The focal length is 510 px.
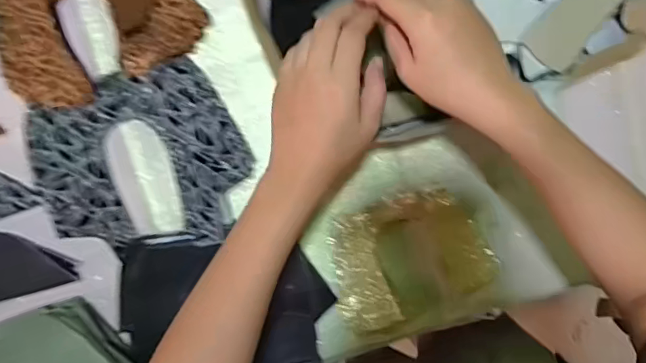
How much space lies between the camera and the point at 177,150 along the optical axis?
1.729ft

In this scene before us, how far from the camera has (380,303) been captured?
1.761 feet

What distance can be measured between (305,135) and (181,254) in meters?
0.21

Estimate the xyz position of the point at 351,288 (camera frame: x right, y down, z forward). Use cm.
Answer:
(3.1, 11.5, 54.1)

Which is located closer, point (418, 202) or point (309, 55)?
point (309, 55)

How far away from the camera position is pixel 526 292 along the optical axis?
52.8 cm

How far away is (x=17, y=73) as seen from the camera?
0.53 m

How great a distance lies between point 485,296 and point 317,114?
11.71 inches

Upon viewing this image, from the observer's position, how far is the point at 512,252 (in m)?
0.53

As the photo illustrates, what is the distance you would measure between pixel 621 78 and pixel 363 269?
351 mm

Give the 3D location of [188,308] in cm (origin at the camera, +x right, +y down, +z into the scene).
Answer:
(-9.5, 9.2, 37.9)

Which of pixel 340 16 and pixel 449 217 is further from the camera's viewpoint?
pixel 449 217

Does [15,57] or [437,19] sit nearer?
[437,19]

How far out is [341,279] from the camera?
543 millimetres

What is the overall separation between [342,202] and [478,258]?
0.515ft

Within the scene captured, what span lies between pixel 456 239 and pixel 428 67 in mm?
237

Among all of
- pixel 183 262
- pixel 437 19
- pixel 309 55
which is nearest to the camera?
pixel 437 19

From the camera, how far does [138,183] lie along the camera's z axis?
0.55 metres

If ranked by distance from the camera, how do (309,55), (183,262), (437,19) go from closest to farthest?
(437,19), (309,55), (183,262)

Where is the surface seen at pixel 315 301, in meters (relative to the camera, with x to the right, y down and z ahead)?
(-0.006, 0.128, 0.544)

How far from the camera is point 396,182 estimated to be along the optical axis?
543 millimetres

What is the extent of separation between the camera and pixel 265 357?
21.37 inches

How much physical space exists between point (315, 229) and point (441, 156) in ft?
0.51
